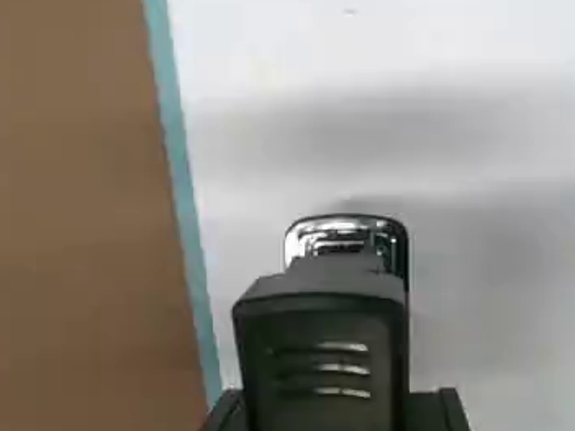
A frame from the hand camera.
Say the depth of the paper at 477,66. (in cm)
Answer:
24.1 cm
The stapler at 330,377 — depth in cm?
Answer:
11.1 cm
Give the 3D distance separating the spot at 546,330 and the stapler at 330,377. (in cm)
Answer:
18.4 cm
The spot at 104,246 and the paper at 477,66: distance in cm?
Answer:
17.2 cm
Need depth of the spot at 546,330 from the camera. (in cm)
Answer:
26.1 cm
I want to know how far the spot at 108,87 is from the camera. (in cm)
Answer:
26.7 cm
